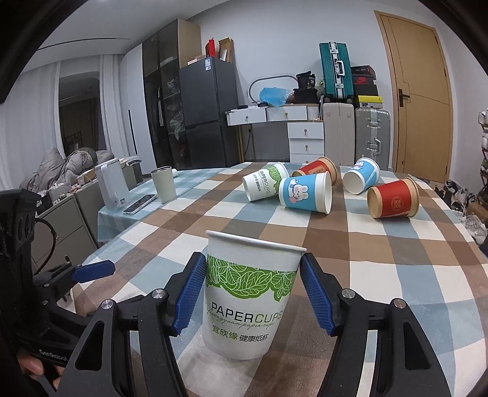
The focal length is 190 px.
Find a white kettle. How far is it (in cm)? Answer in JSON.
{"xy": [112, 183], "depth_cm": 65.7}
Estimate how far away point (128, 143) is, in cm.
255.0
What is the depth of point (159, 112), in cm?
217.2
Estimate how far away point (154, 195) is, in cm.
75.9
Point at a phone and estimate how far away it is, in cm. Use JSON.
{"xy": [141, 203], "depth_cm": 70.3}
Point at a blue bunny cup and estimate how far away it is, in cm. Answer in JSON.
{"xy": [307, 192], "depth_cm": 29.6}
